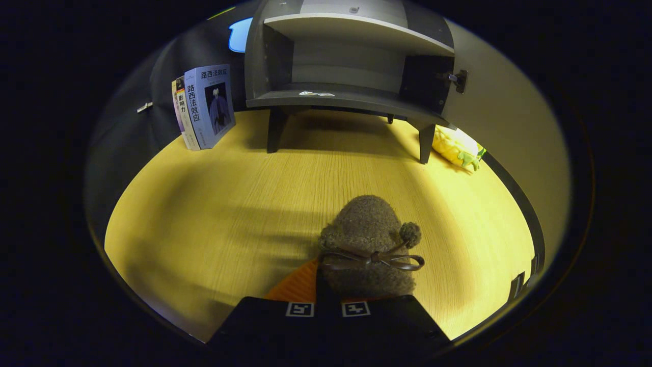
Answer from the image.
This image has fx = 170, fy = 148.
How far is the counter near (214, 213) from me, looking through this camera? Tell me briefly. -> Close to 180 mm.
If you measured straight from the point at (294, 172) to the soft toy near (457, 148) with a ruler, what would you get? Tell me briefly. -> Roughly 357 mm in a straight line.
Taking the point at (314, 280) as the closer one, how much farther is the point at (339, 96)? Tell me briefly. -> I'd say 115 mm.
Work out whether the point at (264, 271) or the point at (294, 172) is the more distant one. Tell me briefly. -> The point at (294, 172) lies farther out.
